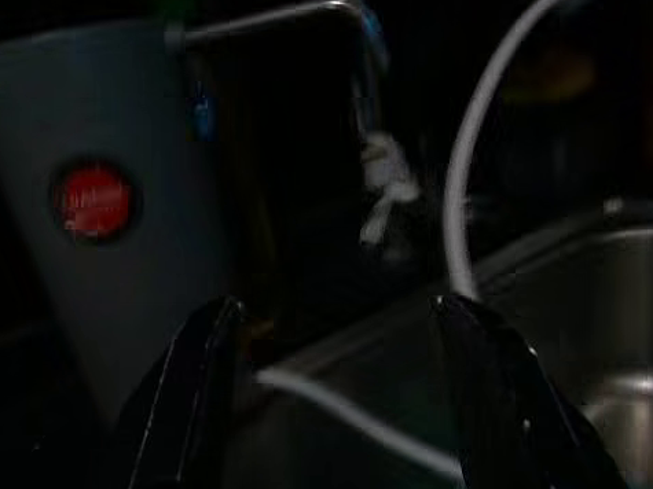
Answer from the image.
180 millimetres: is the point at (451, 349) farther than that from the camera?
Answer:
Nope
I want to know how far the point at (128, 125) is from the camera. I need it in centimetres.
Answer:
29.2 centimetres
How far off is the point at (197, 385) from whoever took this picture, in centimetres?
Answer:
7.6 centimetres
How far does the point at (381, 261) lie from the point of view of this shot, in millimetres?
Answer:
562 millimetres
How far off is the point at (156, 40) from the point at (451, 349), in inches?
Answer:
10.2 inches
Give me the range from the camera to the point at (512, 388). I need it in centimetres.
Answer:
7.8 centimetres
